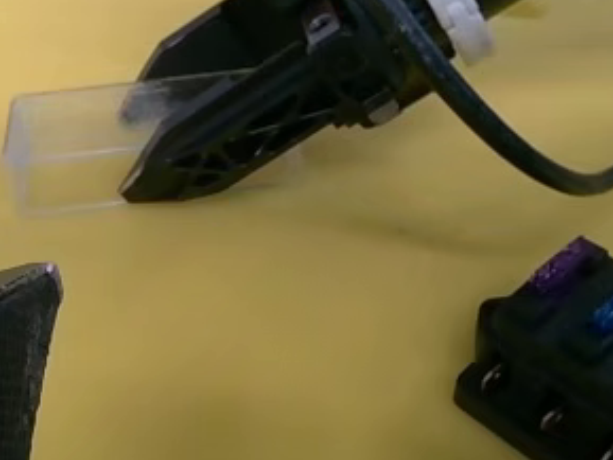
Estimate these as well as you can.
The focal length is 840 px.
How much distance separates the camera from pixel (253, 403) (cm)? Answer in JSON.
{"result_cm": 20.4}
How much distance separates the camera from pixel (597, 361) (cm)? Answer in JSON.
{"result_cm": 18.0}
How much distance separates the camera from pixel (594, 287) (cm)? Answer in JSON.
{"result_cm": 19.7}
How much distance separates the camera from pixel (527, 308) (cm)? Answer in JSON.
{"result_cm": 19.3}
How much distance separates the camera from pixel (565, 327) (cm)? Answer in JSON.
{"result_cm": 18.8}
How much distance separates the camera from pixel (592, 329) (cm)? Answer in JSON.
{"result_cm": 18.6}
